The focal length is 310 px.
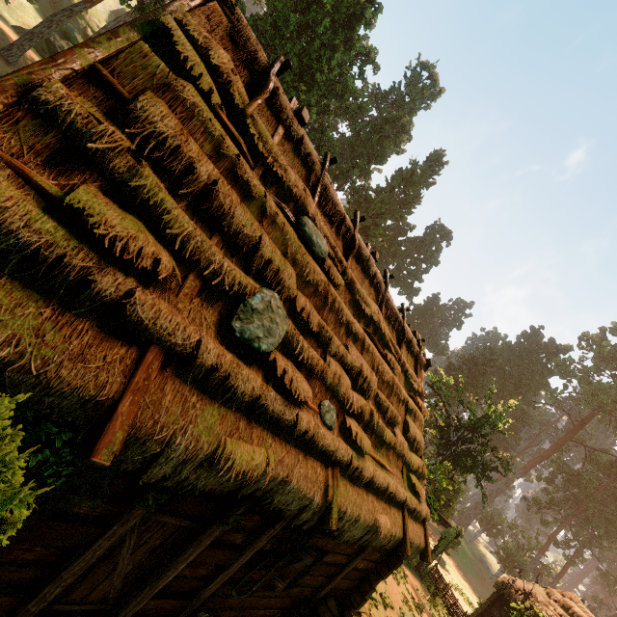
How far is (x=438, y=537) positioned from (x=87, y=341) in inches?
1887

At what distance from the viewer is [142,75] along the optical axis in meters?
3.47

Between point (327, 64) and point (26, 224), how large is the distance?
33536 mm

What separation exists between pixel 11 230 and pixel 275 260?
3.04 metres

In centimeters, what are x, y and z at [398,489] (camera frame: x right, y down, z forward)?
(222, 444, 758)

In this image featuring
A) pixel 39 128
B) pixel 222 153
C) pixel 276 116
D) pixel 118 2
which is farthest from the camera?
pixel 118 2

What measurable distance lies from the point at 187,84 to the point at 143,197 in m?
1.86

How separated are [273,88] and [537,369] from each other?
69.1m

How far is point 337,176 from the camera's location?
4200cm

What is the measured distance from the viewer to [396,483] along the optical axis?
7.73m

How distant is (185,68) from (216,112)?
59 centimetres

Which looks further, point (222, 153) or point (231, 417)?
point (222, 153)

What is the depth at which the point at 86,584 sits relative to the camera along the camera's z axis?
4.12m

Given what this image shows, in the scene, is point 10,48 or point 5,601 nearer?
point 5,601

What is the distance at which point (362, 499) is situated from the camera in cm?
625

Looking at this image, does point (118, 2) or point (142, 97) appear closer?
point (142, 97)

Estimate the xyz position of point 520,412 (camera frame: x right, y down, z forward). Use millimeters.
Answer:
(38112, 18666, 55562)

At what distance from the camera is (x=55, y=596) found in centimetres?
397

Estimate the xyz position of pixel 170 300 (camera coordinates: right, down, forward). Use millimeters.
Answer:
(-1459, -86, 3254)

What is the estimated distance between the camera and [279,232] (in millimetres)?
5059

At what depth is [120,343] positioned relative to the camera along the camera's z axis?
110 inches

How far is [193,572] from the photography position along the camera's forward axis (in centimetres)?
495

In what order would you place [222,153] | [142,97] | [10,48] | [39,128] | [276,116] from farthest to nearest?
[10,48]
[276,116]
[222,153]
[142,97]
[39,128]
